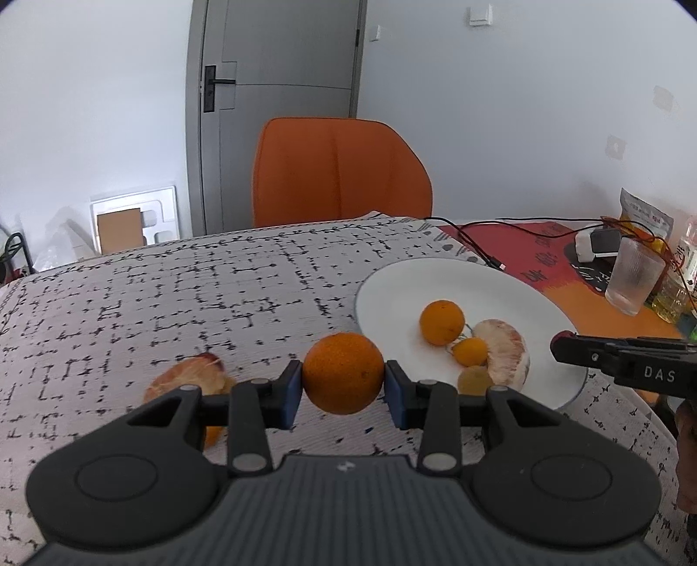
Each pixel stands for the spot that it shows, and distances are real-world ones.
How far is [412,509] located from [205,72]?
164.6cm

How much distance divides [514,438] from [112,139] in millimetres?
1699

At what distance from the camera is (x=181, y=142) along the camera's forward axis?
4.182ft

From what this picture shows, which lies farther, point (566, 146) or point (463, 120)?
point (463, 120)

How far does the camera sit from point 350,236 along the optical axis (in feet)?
1.485

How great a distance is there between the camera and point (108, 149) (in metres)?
1.109

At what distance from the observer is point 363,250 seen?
0.407 m

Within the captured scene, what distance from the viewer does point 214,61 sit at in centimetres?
112.7

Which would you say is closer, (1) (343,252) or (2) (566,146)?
(1) (343,252)

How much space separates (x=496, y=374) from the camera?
0.731ft

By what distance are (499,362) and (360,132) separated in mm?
700

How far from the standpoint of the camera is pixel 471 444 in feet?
0.614

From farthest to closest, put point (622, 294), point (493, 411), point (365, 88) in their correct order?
1. point (365, 88)
2. point (622, 294)
3. point (493, 411)

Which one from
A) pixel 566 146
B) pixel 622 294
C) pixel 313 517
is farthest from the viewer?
pixel 566 146

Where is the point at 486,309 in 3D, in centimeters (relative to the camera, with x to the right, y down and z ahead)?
(14.2, 1.9, 30.6)

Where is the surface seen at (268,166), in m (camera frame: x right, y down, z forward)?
(-0.154, -0.248, 0.600)

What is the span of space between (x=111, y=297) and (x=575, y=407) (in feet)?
1.518

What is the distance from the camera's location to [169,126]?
3.952ft

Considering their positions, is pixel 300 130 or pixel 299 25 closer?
pixel 300 130

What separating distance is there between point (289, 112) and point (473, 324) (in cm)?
151.2

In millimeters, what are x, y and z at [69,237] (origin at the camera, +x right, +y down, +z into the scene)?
(-1258, -242, 1059)

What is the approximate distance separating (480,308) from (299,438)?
0.217m

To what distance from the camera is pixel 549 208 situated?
762mm
